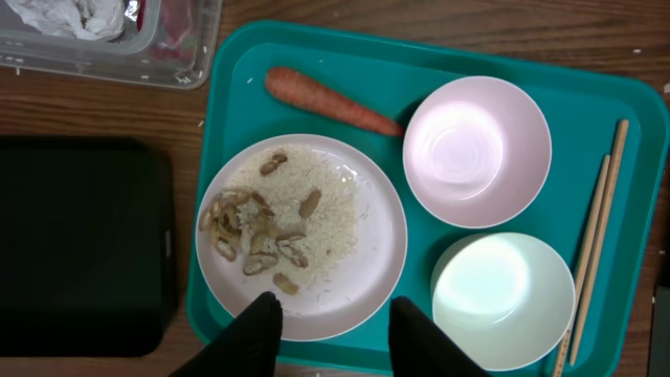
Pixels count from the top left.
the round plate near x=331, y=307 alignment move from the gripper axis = 4 mm left / 170 mm down
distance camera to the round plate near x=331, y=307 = 322 mm
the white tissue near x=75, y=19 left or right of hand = left
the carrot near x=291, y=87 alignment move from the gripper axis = 37 mm left / 24 mm up
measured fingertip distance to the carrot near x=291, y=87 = 222 mm
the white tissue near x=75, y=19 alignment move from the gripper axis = 200 mm left / 76 mm up
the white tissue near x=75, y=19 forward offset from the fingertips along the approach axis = 219 mm
